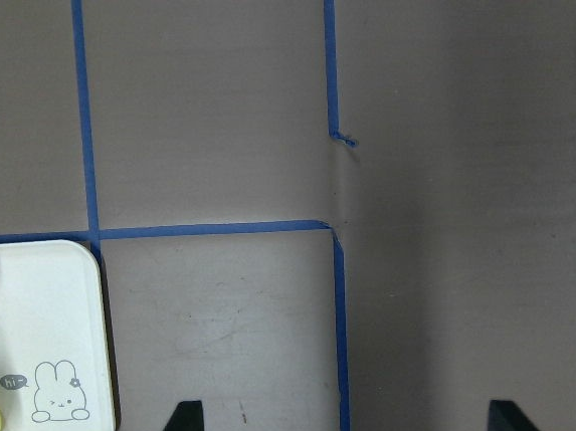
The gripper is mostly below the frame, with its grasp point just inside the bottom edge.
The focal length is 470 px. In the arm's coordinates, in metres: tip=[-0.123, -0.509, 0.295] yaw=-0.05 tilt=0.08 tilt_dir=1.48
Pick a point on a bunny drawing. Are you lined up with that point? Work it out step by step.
Bunny drawing: at (60, 397)
Going straight down, the gripper lands at: (328, 290)
Offset right in the image ≈ -0.273 m
Offset up in the image ≈ -0.104 m
Image right, in the arm's axes = (cos(yaw), sin(yaw)) = (cos(-0.05), sin(-0.05)) = (0.999, -0.050)
Image up, in the arm's axes = (-sin(yaw), cos(yaw)) = (0.050, 0.999)
Move = offset right × image right + offset up × image up = -0.273 × (0.999, -0.050) + (-0.104) × (0.050, 0.999) = (-0.278, -0.090) m
New position = tip + move = (-0.123, -0.509) + (-0.278, -0.090) = (-0.401, -0.599) m
Distance to move = √((-0.278)² + (-0.090)²) = 0.292 m
Lined up (within 0.02 m)? 0.292 ≥ 0.02, so no
